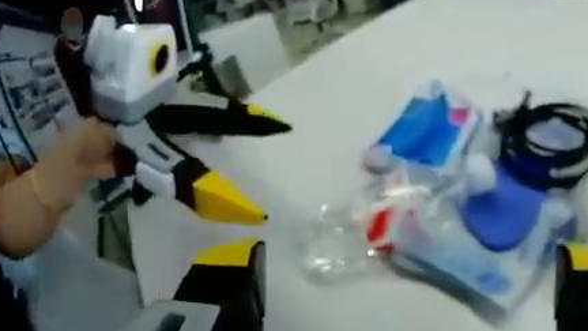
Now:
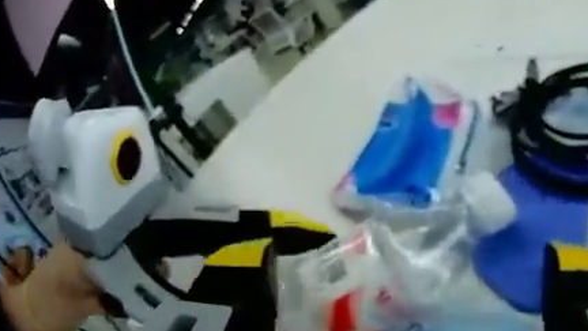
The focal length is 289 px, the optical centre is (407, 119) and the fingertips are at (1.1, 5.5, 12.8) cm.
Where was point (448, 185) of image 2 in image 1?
[454, 161]
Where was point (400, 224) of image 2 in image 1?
[417, 177]
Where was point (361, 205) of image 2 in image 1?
[387, 163]
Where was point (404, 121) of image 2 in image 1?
[426, 114]
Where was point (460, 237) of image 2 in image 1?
[456, 193]
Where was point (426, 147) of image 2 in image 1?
[440, 135]
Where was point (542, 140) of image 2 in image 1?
[522, 148]
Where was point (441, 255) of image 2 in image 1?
[438, 204]
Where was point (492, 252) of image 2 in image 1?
[474, 206]
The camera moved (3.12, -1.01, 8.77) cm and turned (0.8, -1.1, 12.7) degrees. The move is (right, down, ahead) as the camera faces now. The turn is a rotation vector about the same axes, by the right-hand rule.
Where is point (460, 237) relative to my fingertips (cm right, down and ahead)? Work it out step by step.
Match in image 1: (456, 193)
Lens distortion: too large to triangulate
Estimated depth ≈ 16.2 cm
Right of the camera ≈ 3.2 cm
Down from the camera ≈ 7.1 cm
Offset = (right, down, depth) - fingertips = (3.2, 7.1, 16.2) - (1.1, 5.5, 12.8) = (2.1, 1.6, 3.4) cm
If I closed now, would that point be between the fingertips? no
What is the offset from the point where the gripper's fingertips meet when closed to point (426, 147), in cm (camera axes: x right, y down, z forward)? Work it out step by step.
Match in image 1: (440, 135)
Lens distortion: small
Without the rotation = (440, 135) rotated by (-0.8, 1.1, -12.7) degrees = (449, 131)
Disparity in x = 449 - 426 = 23 px
Pixels from centre = 449 - 407 = 42 px
Depth = (focal length * move right - pixels from centre * move ahead) / disparity = (289 * 3.12 - 42 * 8.77) / 23 = (901.68 - 368.34) / 23 = 533.34 / 23 = 23.2 cm
Right of the camera = (x - centre x) * depth / focal length = (426 - 407) * 23.2 / 289 = 1.5 cm
Down from the camera = (y - centre y) * depth / focal length = (147 - 119) * 23.2 / 289 = 2.2 cm
Offset = (right, down, depth) - fingertips = (1.5, 2.2, 23.2) - (1.1, 5.5, 12.8) = (0.4, -3.3, 10.4) cm
If I closed now, would that point be between the fingertips? no
